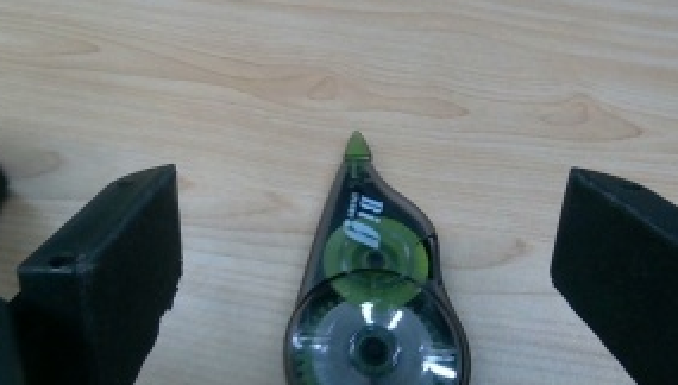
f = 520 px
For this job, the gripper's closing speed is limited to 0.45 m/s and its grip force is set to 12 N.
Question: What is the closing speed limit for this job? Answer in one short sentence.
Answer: The closing speed limit is 0.45 m/s.

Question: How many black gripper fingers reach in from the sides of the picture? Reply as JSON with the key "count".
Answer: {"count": 2}

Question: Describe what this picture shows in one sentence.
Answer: A dark, translucent correction tape dispenser with a green tip lies on a light wood-grain surface between two black gripper fingers.

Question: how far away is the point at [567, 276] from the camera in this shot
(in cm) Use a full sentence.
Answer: The z-distance from the camera to the point at [567, 276] is 10 cm.

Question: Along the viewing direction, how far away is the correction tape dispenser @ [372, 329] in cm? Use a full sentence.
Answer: The correction tape dispenser @ [372, 329] sits 14 cm from the camera.

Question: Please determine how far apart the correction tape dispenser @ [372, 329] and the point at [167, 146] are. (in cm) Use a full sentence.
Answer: The distance from the correction tape dispenser @ [372, 329] to the point at [167, 146] is 11 cm.

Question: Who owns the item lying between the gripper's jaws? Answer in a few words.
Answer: Can't tell from the photo.

